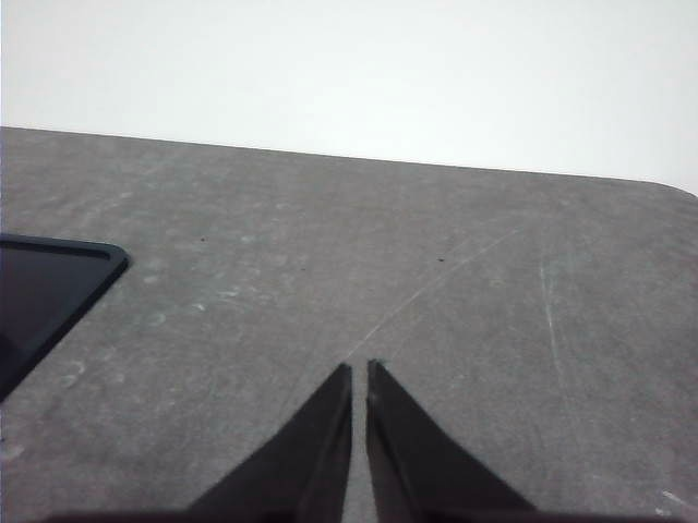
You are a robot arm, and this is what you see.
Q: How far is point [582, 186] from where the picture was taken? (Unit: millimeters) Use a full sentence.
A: Point [582, 186] appears at a camera distance of 680 millimeters.
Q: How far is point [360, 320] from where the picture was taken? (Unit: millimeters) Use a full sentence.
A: Point [360, 320] appears at a camera distance of 373 millimeters.
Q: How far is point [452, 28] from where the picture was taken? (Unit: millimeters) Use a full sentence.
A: Point [452, 28] appears at a camera distance of 610 millimeters.
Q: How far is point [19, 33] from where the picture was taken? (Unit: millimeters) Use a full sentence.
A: Point [19, 33] appears at a camera distance of 643 millimeters.
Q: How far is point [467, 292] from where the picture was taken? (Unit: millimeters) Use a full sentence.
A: Point [467, 292] appears at a camera distance of 419 millimeters.
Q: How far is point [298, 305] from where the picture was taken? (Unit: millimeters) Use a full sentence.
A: Point [298, 305] appears at a camera distance of 385 millimeters.
